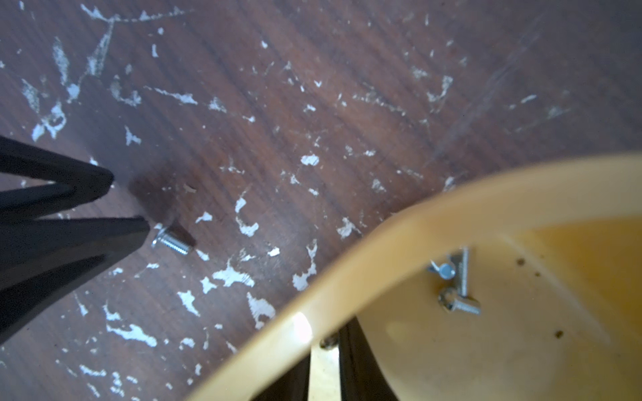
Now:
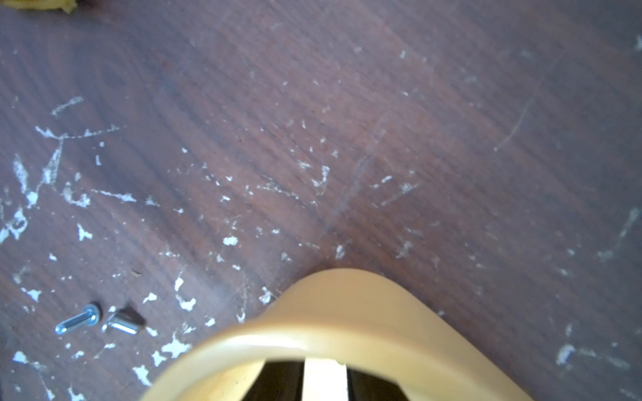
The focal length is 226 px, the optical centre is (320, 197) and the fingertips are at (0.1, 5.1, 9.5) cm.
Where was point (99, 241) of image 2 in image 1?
[148, 148]
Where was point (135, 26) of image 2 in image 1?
out of view
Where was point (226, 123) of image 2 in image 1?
[323, 12]
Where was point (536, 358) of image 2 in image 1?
out of view
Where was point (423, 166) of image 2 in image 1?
[583, 85]
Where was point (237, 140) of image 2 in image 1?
[334, 36]
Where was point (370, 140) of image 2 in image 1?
[515, 47]
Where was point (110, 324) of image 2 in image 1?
[161, 241]
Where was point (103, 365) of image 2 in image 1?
[144, 285]
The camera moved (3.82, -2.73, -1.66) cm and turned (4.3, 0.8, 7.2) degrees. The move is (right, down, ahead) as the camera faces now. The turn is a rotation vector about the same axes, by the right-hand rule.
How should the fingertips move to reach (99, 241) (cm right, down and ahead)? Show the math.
In image 1: (148, 148)
Lens distortion: small, but non-square pixels can throw off triangulation
Depth ≈ 12.9 cm
Right of the camera = (x - centre x) * depth / focal length = (99 - 320) * 12.9 / 226 = -12.6 cm
Down from the camera = (y - centre y) * depth / focal length = (241 - 197) * 12.9 / 226 = 2.5 cm
From the fingertips = (right, down, depth) - fingertips = (-12.6, 2.5, 12.9) - (0.1, 5.1, 9.5) = (-12.7, -2.6, 3.4) cm
Between the fingers? no
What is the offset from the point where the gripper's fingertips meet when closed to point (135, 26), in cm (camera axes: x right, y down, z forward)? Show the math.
In image 1: out of view, so can't triangulate
Depth ≈ 11.9 cm
Right of the camera ≈ -9.8 cm
Down from the camera ≈ -8.4 cm
From the fingertips = (right, down, depth) - fingertips = (-9.8, -8.4, 11.9) - (0.1, 5.1, 9.5) = (-9.9, -13.5, 2.4) cm
Between the fingers? no
